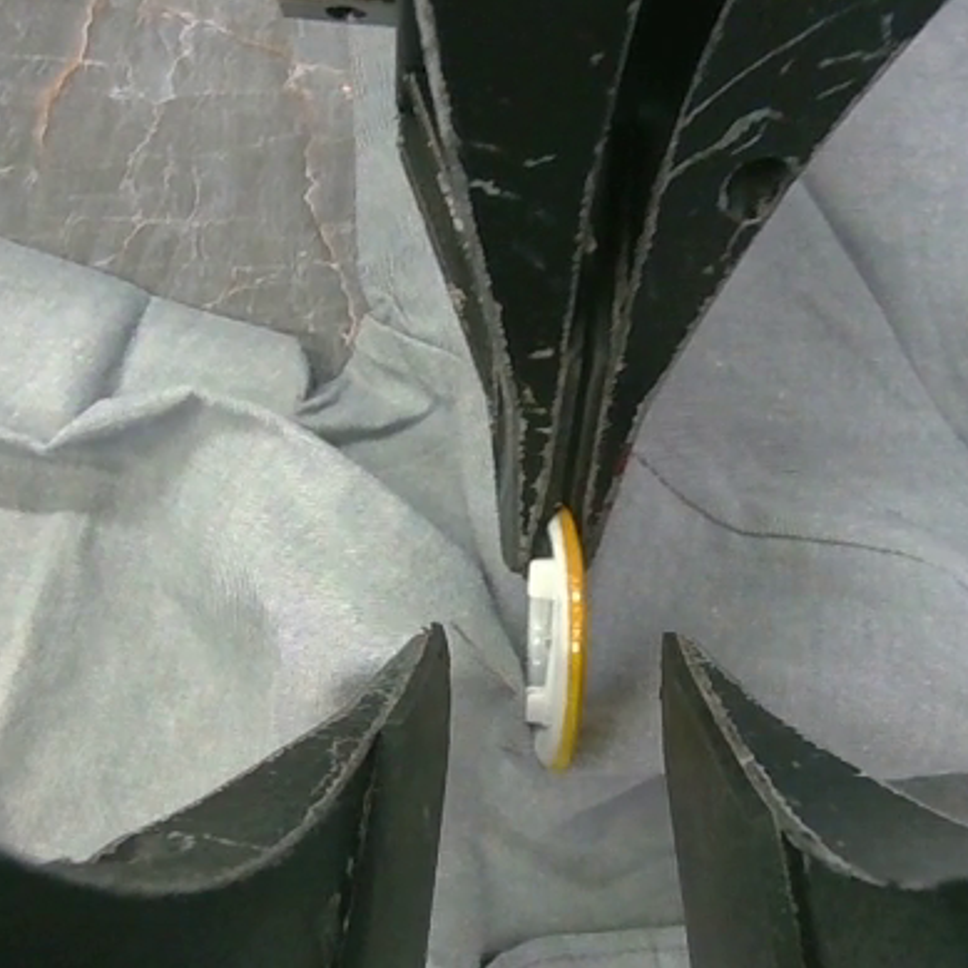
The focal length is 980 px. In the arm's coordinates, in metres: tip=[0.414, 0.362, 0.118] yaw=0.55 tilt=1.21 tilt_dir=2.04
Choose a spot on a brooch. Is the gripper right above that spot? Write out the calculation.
Brooch: pixel (563, 643)
Going straight down, the gripper lands at: (555, 673)
Error right in the image ≈ 0.001 m
Error up in the image ≈ 0.004 m
Image right, in the arm's axes = (cos(yaw), sin(yaw)) = (cos(0.55), sin(0.55)) = (0.853, 0.523)
Image up, in the arm's axes = (-sin(yaw), cos(yaw)) = (-0.523, 0.853)
Move = error right × image right + error up × image up = 0.001 × (0.853, 0.523) + 0.004 × (-0.523, 0.853) = (-0.001, 0.004) m
Target = tip + move = (0.414, 0.362) + (-0.001, 0.004) = (0.413, 0.366) m
Distance to move = √((-0.001)² + 0.004²) = 0.004 m
Lined up (within 0.02 m)? 0.004 < 0.02, so yes
